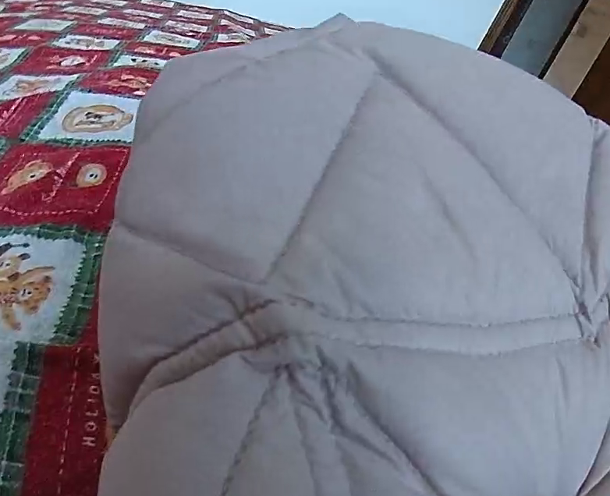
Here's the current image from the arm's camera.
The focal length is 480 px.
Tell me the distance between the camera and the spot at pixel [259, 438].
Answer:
3.0 in.
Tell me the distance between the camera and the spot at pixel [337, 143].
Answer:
4.4 in.
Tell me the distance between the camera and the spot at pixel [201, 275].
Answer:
3.7 in.
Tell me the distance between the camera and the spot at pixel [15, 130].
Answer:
11.5 in.
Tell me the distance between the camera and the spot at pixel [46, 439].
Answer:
5.2 in.
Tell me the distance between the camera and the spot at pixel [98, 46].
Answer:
20.9 in.
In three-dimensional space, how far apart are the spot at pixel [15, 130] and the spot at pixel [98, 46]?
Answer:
11.7 in.
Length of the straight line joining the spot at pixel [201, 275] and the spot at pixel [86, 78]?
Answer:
15.6 in.
